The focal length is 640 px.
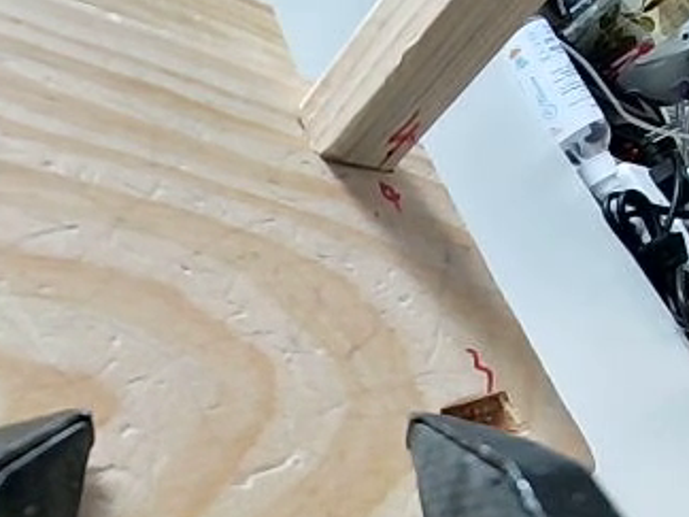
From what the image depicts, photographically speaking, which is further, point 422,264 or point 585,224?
point 585,224

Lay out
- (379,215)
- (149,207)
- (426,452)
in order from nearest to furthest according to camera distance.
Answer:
(426,452)
(149,207)
(379,215)

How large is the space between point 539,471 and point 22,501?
60 mm

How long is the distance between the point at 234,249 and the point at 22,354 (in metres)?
0.057

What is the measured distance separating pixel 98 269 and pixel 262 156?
67mm

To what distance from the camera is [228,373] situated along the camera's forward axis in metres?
0.121

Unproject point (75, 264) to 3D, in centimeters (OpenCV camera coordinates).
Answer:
(-4.8, 0.1, 11.4)

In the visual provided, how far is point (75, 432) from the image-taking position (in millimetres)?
84

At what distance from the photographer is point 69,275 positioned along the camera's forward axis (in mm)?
112

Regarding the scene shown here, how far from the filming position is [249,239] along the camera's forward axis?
5.89 inches

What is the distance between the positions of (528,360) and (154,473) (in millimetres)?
132

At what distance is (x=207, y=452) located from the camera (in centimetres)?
10.8

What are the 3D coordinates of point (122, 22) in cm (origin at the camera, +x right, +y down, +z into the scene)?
(-5.5, -5.7, 16.8)

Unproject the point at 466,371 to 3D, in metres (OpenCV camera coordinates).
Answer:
(0.032, 0.030, 0.173)

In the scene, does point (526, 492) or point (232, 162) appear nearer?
point (526, 492)

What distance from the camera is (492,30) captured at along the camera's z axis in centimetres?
19.1

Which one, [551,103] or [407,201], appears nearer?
[407,201]

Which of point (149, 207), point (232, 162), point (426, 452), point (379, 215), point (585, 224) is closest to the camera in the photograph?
point (426, 452)

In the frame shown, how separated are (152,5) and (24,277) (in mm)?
103

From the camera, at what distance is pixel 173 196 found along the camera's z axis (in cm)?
14.2

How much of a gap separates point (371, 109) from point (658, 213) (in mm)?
368

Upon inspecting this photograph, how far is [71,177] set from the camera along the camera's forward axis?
12.5 cm

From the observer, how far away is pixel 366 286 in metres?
0.167
